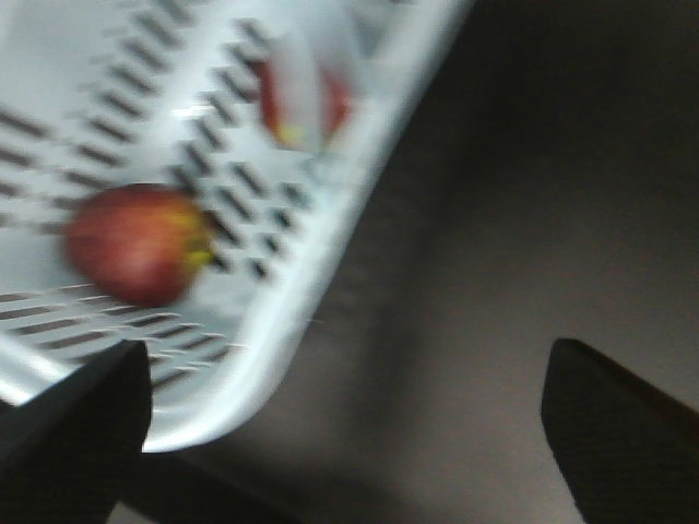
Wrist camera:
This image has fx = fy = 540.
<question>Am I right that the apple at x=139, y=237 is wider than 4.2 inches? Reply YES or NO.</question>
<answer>NO</answer>
